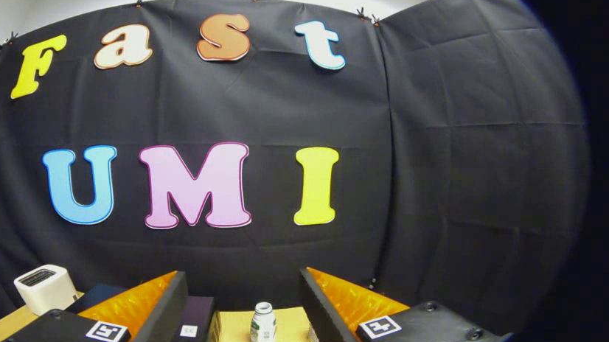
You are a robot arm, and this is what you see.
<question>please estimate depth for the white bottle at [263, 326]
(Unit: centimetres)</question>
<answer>39.9 centimetres from the camera.</answer>
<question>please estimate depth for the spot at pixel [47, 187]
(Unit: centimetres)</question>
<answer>47.4 centimetres from the camera.</answer>
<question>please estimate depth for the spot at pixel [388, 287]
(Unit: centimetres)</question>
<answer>89.7 centimetres from the camera.</answer>
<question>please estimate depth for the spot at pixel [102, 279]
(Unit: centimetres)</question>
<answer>55.3 centimetres from the camera.</answer>
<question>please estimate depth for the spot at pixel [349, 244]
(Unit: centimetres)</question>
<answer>90.4 centimetres from the camera.</answer>
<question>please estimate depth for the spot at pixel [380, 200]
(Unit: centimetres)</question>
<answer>95.8 centimetres from the camera.</answer>
